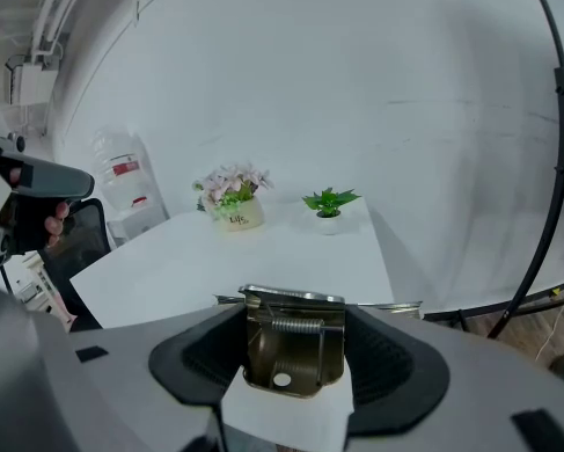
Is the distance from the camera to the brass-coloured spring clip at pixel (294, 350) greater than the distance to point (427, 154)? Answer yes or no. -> No.
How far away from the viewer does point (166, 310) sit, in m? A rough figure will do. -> About 0.25 m.
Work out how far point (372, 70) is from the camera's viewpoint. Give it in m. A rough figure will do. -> About 0.41 m.
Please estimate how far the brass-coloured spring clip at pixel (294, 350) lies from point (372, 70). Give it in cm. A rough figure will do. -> About 72 cm.
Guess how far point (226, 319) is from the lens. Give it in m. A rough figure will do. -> About 0.09 m.
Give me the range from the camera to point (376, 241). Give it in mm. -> About 303 mm.
